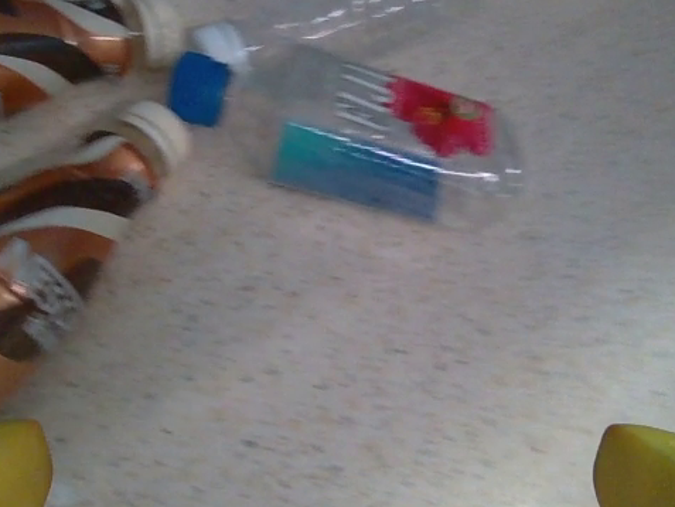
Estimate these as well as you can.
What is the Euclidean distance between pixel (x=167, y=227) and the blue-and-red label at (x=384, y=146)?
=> 103 mm.
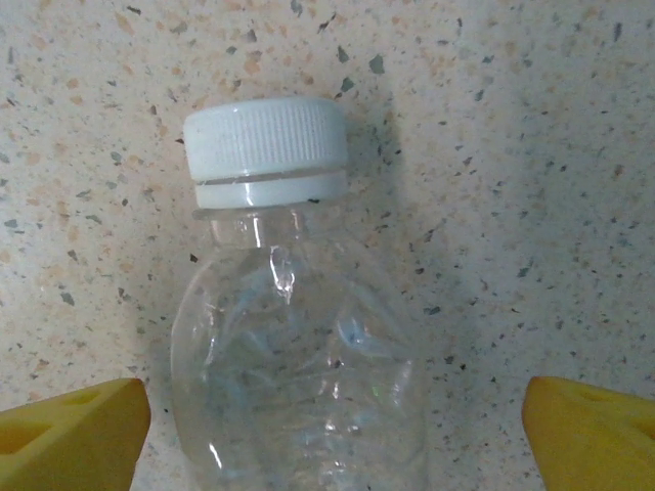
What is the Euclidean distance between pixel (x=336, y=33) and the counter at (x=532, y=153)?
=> 65 mm.
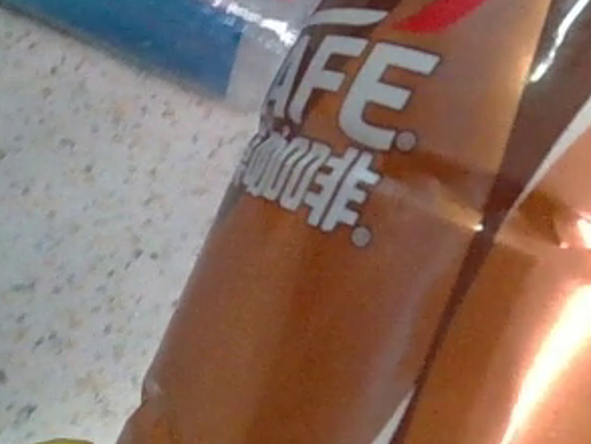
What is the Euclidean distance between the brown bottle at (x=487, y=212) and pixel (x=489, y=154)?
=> 5 mm.
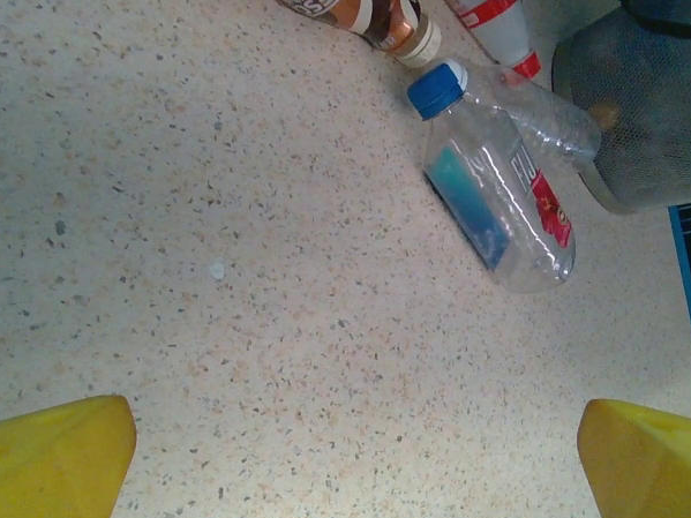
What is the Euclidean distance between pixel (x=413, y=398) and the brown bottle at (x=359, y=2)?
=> 224 mm.
